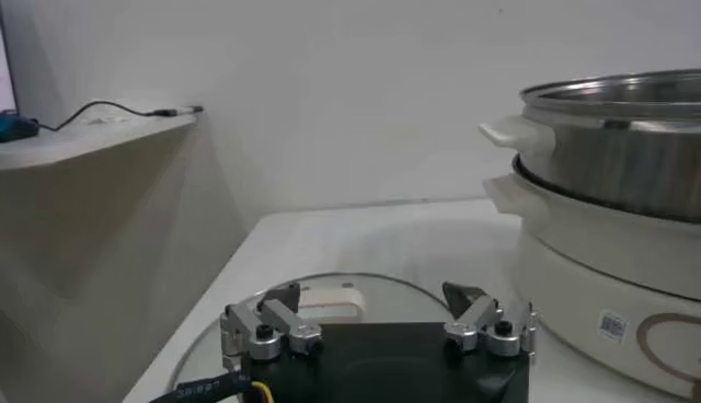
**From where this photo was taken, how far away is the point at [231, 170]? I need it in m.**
0.746

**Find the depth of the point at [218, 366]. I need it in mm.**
353

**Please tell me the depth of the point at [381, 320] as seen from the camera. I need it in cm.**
39.6

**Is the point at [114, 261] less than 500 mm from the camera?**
no

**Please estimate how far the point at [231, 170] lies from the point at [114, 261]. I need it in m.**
0.390

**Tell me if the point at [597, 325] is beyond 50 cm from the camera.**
no

